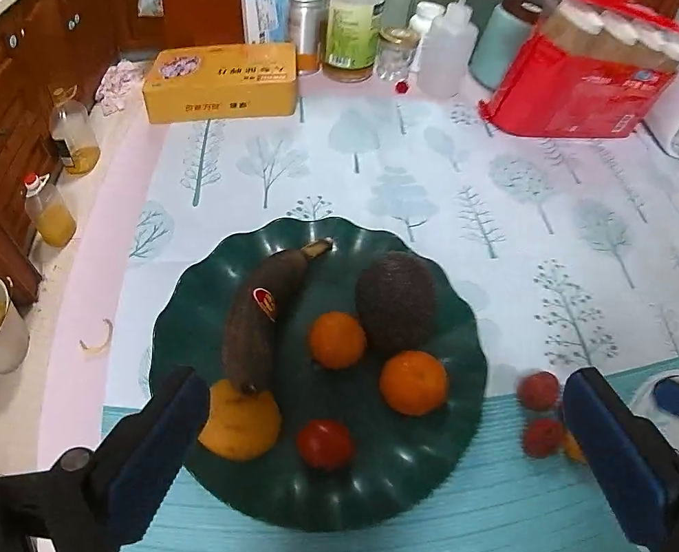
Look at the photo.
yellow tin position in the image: (219, 82)
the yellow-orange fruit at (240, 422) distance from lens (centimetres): 23.3
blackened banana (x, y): (264, 315)
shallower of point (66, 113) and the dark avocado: dark avocado
